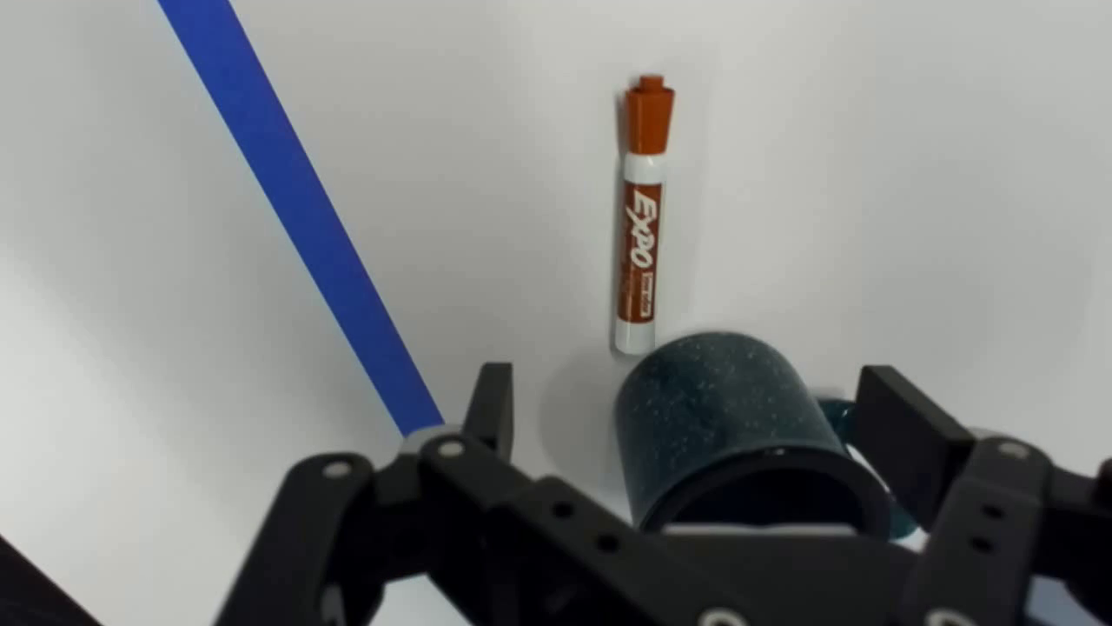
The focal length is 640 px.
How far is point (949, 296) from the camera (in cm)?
29.5
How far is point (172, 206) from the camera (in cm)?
25.9
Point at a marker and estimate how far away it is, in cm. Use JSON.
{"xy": [650, 96], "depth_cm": 23.5}
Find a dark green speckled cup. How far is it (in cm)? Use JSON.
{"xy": [735, 457], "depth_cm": 22.4}
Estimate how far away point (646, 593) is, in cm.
7.3
